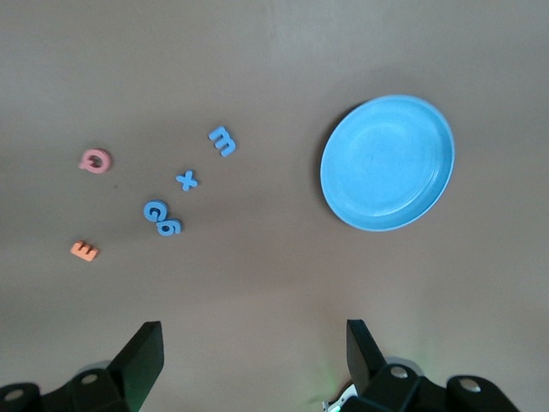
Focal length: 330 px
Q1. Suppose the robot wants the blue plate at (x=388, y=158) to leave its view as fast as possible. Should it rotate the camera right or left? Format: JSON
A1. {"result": "left"}

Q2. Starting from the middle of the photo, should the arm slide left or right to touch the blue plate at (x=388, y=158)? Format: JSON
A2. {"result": "right"}

